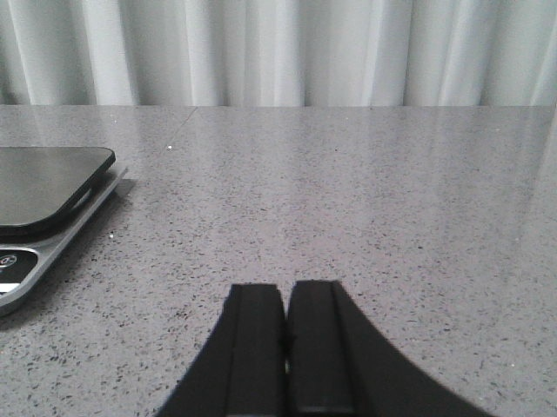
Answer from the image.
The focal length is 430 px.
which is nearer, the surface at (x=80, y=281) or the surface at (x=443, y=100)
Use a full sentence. Out of the surface at (x=80, y=281) and the surface at (x=443, y=100), closest to the camera is the surface at (x=80, y=281).
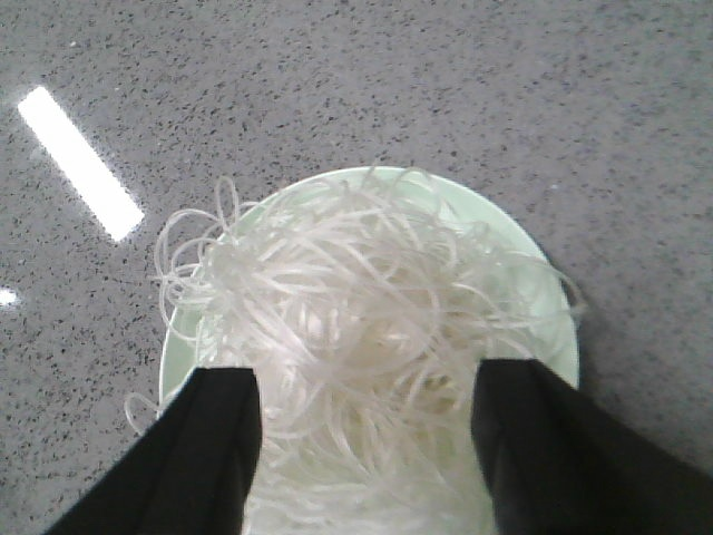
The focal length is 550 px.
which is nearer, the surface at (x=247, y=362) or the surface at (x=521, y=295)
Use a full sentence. Out of the surface at (x=247, y=362) and the surface at (x=521, y=295), closest to the camera is the surface at (x=247, y=362).
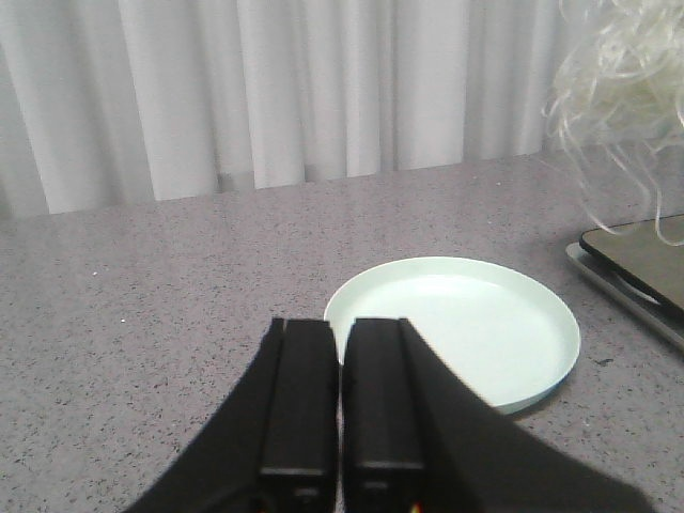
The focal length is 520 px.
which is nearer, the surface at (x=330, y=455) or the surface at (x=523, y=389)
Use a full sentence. Out of the surface at (x=330, y=455) and the surface at (x=523, y=389), closest to the camera is the surface at (x=330, y=455).
